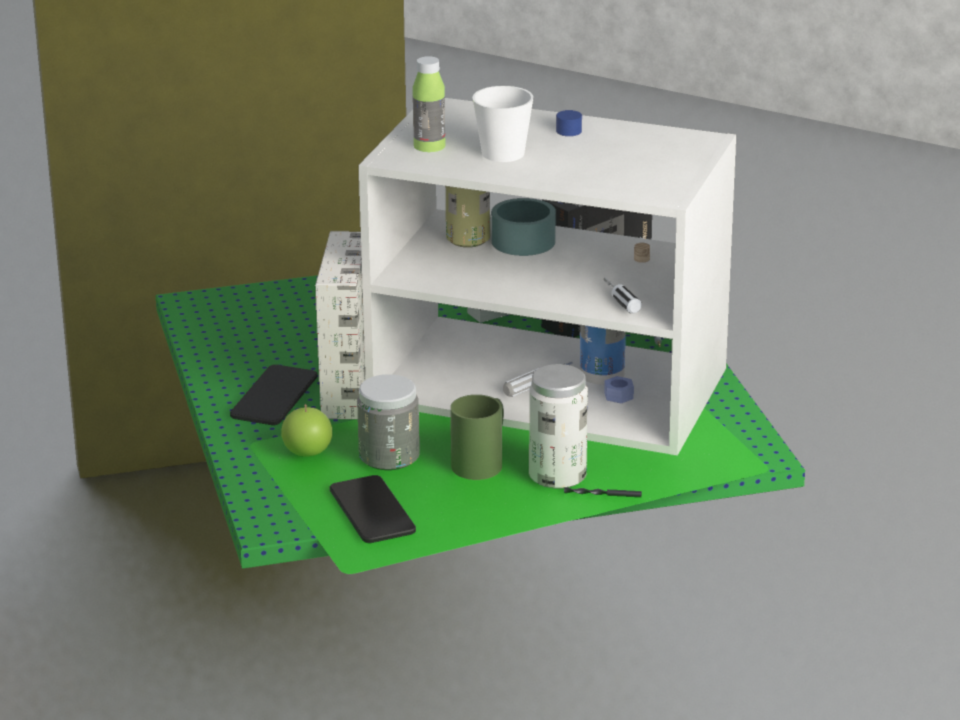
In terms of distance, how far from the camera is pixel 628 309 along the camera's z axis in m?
3.41

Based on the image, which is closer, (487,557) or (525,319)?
(525,319)

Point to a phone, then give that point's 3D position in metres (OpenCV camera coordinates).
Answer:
(372, 509), at (-0.141, 0.196, 3.328)

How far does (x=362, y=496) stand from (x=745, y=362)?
212.2cm

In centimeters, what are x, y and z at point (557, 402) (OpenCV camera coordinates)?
(10.1, 5.6, 331.9)

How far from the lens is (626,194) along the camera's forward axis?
3336 mm

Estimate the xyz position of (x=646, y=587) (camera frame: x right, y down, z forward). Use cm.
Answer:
(30.1, 41.2, 459.2)

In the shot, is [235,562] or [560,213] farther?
[235,562]

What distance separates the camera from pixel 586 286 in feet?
11.47

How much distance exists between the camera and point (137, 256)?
4.75 metres

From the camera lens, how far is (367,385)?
3.42 m

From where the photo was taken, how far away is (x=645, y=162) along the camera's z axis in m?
3.43

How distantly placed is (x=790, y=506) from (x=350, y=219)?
1.00 meters

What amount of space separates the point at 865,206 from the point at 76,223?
2.14 m

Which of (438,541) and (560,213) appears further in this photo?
(560,213)

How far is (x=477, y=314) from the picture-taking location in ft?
12.51

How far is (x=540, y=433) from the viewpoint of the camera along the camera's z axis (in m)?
3.35

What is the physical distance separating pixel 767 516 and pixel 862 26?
1.94 m
